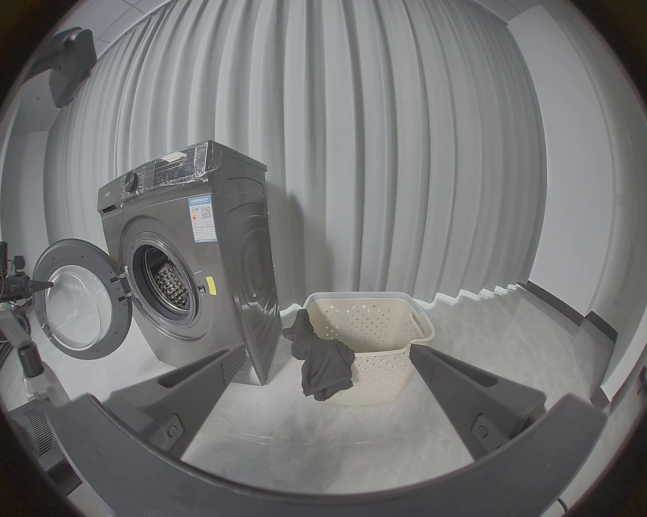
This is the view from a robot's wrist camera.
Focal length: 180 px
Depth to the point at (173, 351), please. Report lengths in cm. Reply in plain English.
Maybe 54.1 cm.
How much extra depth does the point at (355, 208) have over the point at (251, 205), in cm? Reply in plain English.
Looks like 31.9 cm.
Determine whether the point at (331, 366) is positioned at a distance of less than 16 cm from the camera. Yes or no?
No
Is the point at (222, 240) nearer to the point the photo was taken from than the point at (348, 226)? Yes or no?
Yes
